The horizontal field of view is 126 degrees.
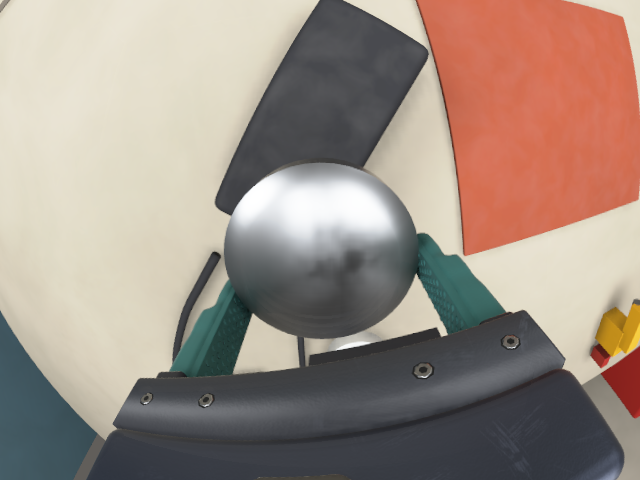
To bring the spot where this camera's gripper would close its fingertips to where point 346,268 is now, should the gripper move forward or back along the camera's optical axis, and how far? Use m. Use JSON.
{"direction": "back", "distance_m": 0.028}

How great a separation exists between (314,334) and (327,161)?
84 millimetres

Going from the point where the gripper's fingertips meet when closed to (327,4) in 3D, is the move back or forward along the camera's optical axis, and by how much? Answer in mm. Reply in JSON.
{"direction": "forward", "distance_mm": 70}

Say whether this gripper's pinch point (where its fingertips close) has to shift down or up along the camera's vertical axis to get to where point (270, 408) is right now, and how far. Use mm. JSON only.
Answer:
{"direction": "down", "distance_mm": 19}

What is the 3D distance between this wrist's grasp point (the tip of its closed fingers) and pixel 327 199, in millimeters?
52

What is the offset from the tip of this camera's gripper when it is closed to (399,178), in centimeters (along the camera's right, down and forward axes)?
(10.4, -10.1, 22.8)

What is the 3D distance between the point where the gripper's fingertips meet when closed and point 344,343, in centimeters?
34.9

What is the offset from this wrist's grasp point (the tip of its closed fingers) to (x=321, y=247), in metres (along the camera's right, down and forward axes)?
(-0.004, -0.014, -0.032)

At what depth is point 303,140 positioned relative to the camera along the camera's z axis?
0.913 feet

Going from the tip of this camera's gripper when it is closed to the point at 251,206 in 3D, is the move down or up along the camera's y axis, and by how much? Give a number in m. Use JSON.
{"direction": "up", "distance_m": 0.031}

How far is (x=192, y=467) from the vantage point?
0.133ft

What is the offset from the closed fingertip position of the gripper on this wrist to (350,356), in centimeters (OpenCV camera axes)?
(3.5, 13.5, 20.5)

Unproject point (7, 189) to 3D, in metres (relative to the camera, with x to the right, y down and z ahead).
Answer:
(-0.728, -0.118, 0.383)

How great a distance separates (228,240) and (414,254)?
83 millimetres

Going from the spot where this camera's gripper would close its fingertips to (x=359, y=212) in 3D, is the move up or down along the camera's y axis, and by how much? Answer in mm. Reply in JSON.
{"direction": "up", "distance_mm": 28}

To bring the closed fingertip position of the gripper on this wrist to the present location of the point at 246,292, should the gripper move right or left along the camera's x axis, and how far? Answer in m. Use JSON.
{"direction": "left", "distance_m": 0.039}

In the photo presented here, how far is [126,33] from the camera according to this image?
29.2 cm

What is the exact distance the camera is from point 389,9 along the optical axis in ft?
0.948

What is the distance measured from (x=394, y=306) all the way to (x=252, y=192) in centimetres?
8.5

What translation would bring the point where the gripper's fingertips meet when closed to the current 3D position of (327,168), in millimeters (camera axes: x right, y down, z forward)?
(-1, -45, -40)
